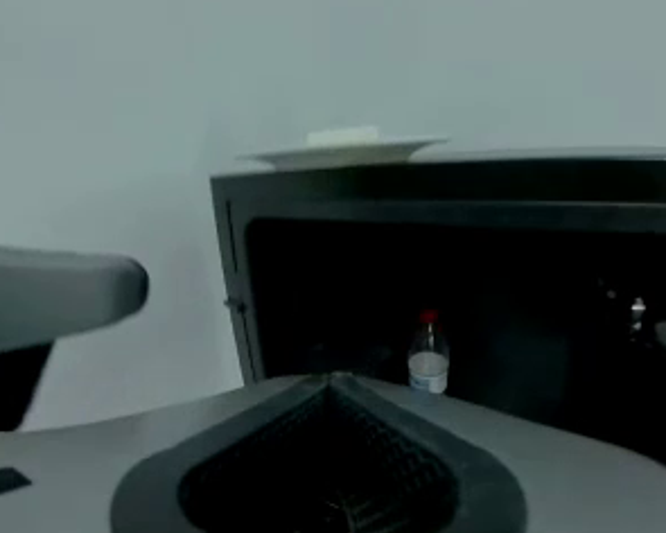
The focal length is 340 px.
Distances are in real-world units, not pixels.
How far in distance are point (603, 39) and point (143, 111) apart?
0.874m

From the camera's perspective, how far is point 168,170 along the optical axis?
2.455 ft

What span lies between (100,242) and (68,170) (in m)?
0.169

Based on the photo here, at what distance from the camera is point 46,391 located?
1.993ft

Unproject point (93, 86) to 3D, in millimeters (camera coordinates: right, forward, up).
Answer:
(-520, 576, 368)

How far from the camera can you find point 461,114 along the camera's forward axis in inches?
17.51

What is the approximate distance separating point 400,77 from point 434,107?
2.92 inches

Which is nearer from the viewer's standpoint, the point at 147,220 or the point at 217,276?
the point at 147,220

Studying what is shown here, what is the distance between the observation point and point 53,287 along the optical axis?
88mm

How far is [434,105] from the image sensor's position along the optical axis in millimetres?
462

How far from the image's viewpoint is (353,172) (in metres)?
0.187

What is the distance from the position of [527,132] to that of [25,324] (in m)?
0.519

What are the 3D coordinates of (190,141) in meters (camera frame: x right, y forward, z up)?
(-0.359, 0.774, 0.306)

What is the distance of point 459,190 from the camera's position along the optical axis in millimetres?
158

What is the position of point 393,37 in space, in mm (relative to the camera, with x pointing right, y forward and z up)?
(98, 453, 355)

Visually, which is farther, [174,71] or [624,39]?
[174,71]

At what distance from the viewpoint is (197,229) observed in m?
0.836

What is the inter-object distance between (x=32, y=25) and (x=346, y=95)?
2.215 feet

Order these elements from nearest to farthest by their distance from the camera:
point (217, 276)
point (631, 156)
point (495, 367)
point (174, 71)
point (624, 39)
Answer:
point (631, 156) → point (624, 39) → point (495, 367) → point (174, 71) → point (217, 276)

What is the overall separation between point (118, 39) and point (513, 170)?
0.855 meters

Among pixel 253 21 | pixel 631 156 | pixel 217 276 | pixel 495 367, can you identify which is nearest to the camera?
pixel 631 156

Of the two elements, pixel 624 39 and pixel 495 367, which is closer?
pixel 624 39

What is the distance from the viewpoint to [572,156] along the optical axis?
12.7 cm
